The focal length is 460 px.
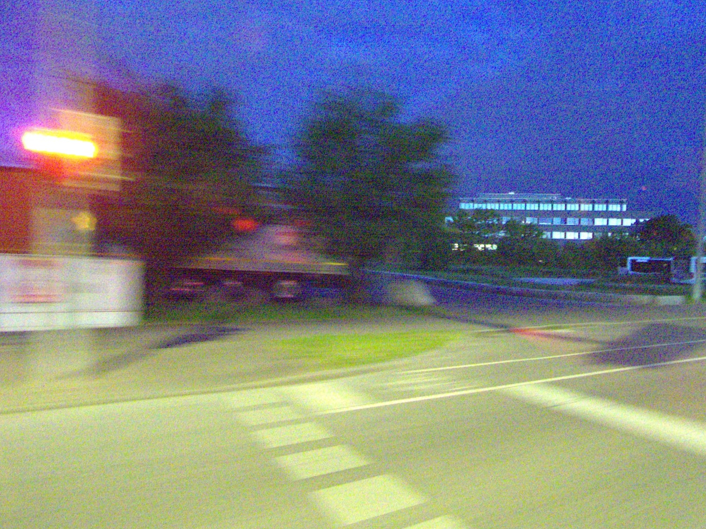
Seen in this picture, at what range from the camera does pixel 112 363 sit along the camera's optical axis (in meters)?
7.73

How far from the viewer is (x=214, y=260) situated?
52.4 feet

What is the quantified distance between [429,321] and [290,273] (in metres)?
5.73

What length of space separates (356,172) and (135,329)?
7.07 metres

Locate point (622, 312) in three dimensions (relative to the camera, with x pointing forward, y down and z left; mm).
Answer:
(16112, 1694, -9829)

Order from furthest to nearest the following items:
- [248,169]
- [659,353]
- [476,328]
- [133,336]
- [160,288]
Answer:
[160,288] → [476,328] → [248,169] → [133,336] → [659,353]

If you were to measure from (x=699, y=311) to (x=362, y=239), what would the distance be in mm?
13898

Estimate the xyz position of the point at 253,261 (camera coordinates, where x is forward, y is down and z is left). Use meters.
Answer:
(16.15, -0.09, 3.41)

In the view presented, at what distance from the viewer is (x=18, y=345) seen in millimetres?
9007

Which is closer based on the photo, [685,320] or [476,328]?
[476,328]

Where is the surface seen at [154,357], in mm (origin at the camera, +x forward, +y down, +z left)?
(8018, 1522, 3350)

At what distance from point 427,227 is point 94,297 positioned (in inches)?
378

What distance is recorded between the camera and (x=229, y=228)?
12.0 metres

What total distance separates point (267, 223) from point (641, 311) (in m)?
14.1

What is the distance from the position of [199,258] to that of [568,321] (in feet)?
35.9

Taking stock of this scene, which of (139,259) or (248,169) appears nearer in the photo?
(248,169)

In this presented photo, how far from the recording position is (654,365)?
25.1 ft

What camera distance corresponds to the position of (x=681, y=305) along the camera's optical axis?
18815 mm

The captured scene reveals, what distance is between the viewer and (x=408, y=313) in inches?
552

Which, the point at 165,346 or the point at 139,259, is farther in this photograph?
the point at 139,259

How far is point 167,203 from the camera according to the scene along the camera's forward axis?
1078 cm

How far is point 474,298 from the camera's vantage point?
2023 centimetres

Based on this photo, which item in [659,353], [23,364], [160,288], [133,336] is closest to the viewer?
[23,364]
